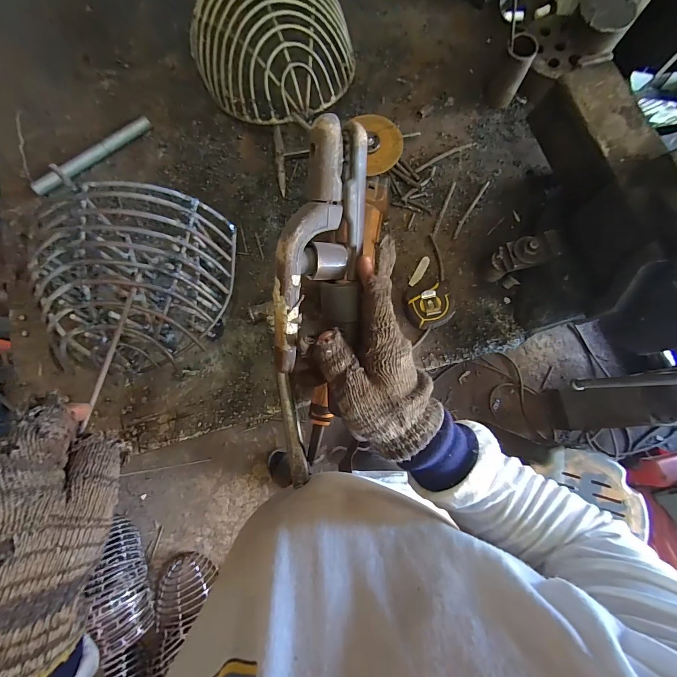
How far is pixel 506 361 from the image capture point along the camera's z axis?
132.5 cm

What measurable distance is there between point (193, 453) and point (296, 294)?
50.36 inches

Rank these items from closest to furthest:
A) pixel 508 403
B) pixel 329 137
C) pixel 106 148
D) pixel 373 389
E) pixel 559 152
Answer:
1. pixel 329 137
2. pixel 373 389
3. pixel 559 152
4. pixel 106 148
5. pixel 508 403

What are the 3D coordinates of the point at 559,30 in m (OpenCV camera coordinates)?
(0.325, -0.452, 0.488)

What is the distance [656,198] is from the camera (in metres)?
0.302

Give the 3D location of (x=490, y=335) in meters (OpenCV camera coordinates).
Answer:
(0.195, -0.004, 0.426)

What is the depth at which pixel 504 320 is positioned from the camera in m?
0.447

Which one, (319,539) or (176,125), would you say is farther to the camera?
(176,125)

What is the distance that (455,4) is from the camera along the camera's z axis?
1.827 ft

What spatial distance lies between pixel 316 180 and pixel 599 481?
1.021 m

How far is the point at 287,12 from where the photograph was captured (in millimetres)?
435

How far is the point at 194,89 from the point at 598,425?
1.540 m

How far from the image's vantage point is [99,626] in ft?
3.438

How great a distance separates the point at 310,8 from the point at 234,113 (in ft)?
0.556

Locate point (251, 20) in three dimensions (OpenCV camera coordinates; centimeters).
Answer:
(-11.4, -42.1, 43.9)

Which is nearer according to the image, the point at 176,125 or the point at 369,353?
the point at 369,353

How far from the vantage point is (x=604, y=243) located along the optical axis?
1.154 feet

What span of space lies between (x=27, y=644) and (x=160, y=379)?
29.0 centimetres

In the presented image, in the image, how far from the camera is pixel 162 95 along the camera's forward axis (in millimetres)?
538

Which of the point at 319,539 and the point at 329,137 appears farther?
the point at 319,539

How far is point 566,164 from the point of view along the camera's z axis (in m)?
0.396

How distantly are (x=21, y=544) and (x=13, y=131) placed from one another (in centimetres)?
64.4

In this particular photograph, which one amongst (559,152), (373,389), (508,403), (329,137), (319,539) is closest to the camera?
(329,137)
